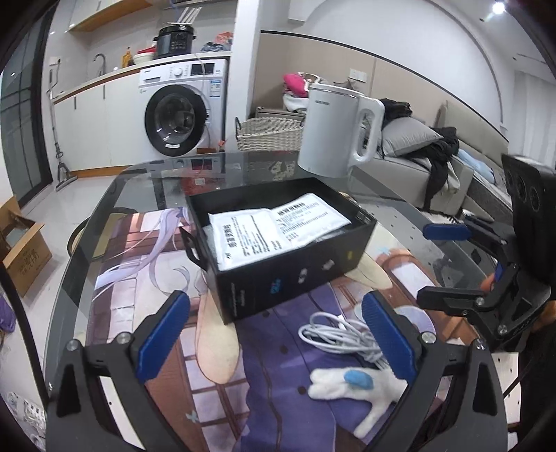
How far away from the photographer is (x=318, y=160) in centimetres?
49.6

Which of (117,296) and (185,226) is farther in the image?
(185,226)

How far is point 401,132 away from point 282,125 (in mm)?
844

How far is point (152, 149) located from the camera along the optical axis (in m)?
1.30

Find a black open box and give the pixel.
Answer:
[288, 275]

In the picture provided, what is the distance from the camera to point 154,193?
14.45 inches

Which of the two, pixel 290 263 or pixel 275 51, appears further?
pixel 275 51

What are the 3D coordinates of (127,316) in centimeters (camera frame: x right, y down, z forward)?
(-15.2, 8.7, 16.6)

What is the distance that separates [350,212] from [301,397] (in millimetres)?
207

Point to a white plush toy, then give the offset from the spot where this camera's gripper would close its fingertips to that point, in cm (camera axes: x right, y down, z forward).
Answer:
(351, 382), offset (5.6, 7.9, -0.8)

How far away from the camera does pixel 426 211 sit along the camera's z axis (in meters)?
1.41

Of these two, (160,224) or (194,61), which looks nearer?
(160,224)

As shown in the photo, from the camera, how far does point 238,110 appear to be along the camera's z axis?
46.93 inches

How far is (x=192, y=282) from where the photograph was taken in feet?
0.71

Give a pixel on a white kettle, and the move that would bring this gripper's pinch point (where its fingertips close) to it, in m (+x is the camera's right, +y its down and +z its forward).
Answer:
(334,136), offset (0.134, -0.256, 0.319)

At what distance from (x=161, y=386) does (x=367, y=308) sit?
0.556ft

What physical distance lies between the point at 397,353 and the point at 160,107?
1.55m

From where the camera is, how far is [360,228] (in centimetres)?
20.3

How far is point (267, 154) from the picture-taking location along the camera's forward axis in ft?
1.97

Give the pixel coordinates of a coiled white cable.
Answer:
(341, 337)

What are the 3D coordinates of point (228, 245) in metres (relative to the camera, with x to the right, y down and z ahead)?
(-0.044, 0.013, 0.191)
